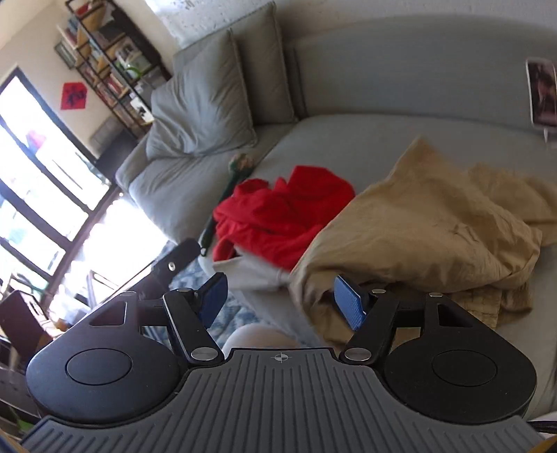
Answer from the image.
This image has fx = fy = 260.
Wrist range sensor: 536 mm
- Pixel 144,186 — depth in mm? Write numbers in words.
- One thousand one hundred ninety-four millimetres.
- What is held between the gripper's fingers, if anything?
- Nothing
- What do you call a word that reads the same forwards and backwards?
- A palindrome
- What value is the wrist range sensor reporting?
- The wrist range sensor reports 536 mm.
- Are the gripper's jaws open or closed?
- Open
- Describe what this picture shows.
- A tilted view of a grey sofa with cushions, a red garment and a tan garment lying on it, and a black gripper in the foreground.
